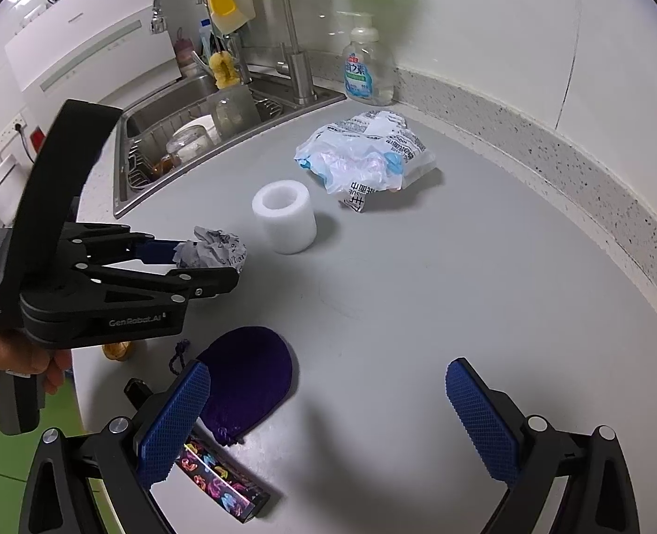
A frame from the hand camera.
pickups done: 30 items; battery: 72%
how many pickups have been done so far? 30 items
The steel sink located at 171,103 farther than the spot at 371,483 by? approx. 63 cm
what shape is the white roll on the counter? it's a short cylinder with a hole through the middle.
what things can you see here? there's a sink with dishes, a soap bottle, a crumpled plastic bag, a white roll, a purple pouch, a patterned case, some crumpled paper and black grippers.
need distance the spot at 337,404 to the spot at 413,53 approx. 42 cm
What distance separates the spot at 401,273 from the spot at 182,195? approx. 26 cm
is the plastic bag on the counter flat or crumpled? it's crumpled up into a loose bundle.
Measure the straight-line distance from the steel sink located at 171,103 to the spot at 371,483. approx. 108 cm
